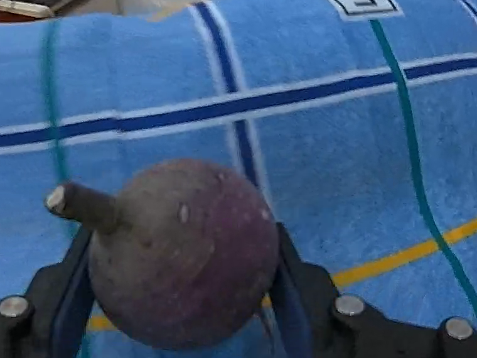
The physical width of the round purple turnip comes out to 52 millimeters.
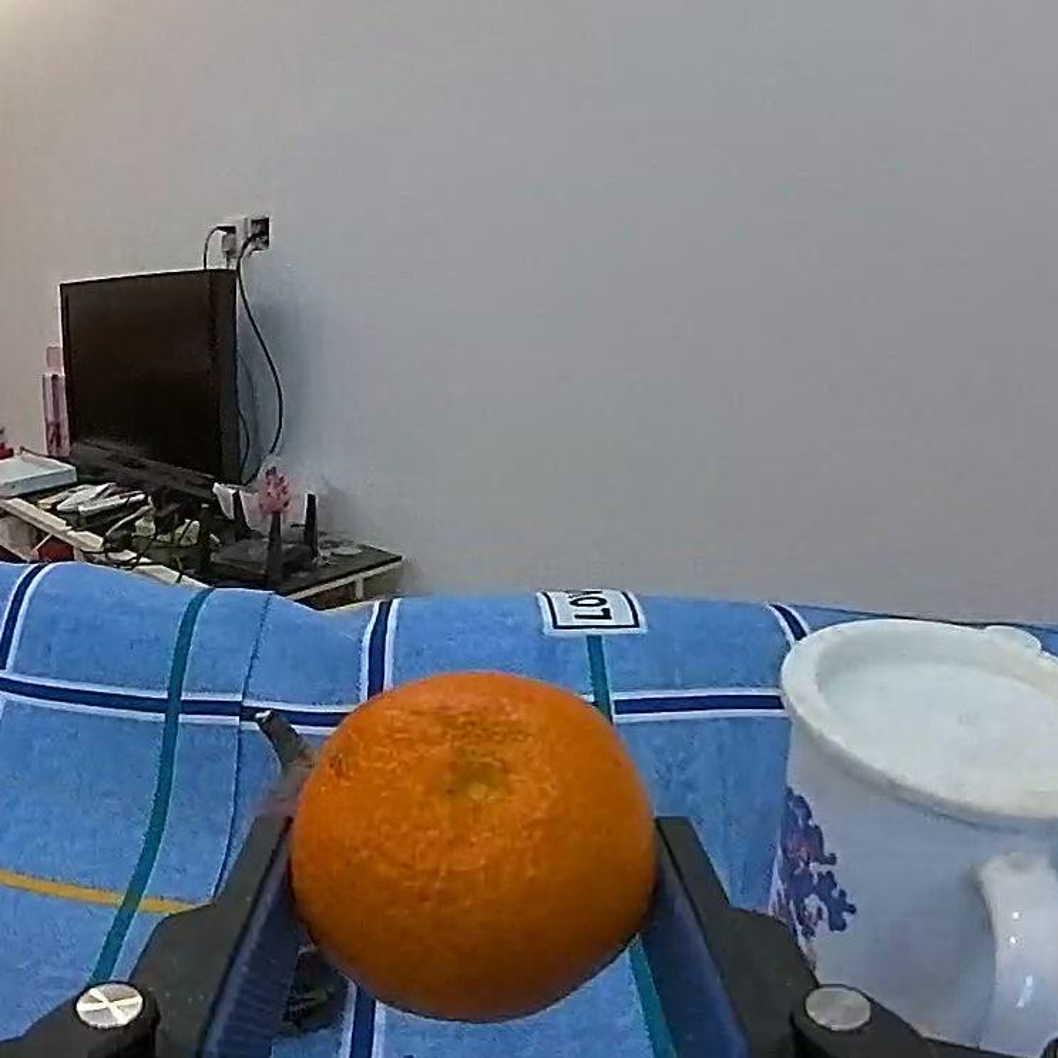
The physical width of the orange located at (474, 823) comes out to 44 millimeters.
